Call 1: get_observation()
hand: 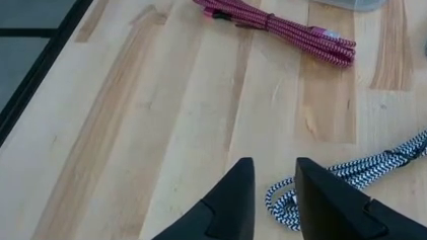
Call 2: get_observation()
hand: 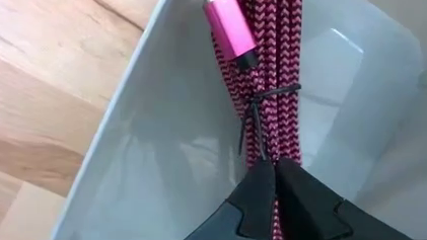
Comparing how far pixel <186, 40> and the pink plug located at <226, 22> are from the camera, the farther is pixel <186, 40>.
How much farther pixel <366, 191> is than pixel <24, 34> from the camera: 31 mm.
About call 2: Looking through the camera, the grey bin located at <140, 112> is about 155 mm away.
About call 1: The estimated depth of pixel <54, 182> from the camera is 253 mm.
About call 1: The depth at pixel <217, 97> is 263 mm.
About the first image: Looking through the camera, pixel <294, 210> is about 191 mm away.
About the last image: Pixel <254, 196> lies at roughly 75 mm from the camera.
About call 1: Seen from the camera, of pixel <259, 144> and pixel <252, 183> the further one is pixel <259, 144>.
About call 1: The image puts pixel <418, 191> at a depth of 189 mm.
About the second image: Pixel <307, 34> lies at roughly 152 mm from the camera.
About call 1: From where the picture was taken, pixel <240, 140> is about 237 mm away.
